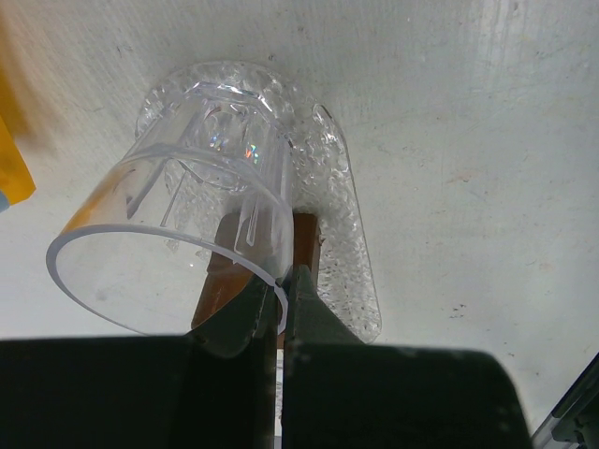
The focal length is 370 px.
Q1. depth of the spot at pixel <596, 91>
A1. The camera is 0.154 metres from the spot at pixel <596, 91>.

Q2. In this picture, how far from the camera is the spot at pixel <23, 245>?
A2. It's about 0.300 metres away.

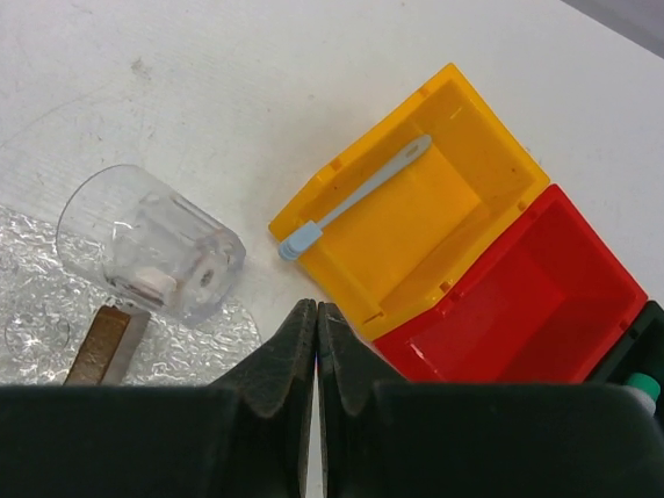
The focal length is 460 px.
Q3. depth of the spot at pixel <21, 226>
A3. The camera is 0.334 metres from the spot at pixel <21, 226>.

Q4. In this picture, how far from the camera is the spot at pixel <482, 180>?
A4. It's about 0.400 metres away.

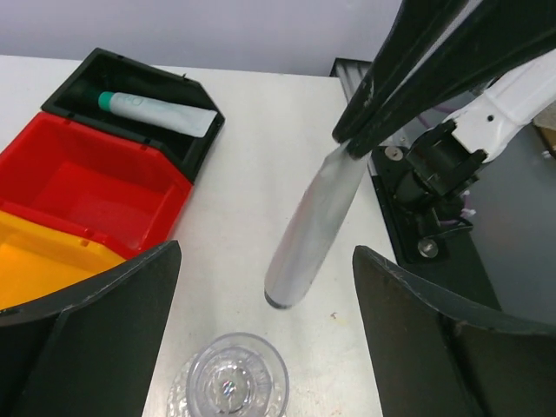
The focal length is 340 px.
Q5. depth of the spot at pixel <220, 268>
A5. The camera is 0.413 metres from the spot at pixel <220, 268>.

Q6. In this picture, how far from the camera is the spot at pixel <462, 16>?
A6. It's about 0.081 metres away.

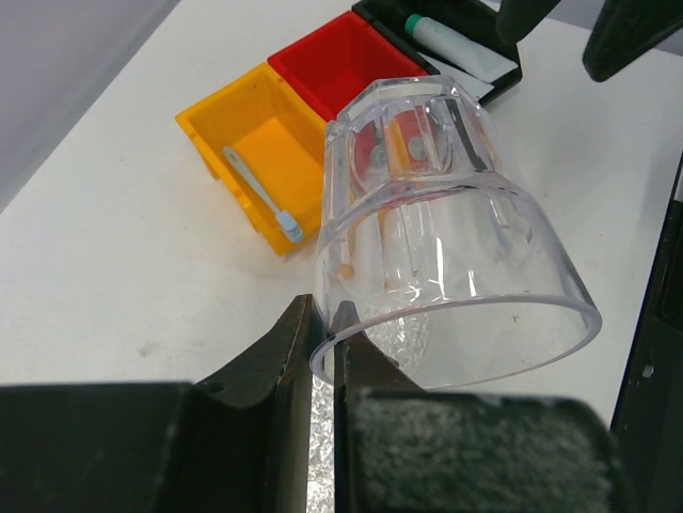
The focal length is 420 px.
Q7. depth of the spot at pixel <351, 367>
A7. The camera is 0.086 metres from the spot at pixel <351, 367>.

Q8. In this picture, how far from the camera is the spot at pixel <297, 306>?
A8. It's about 0.132 metres away.

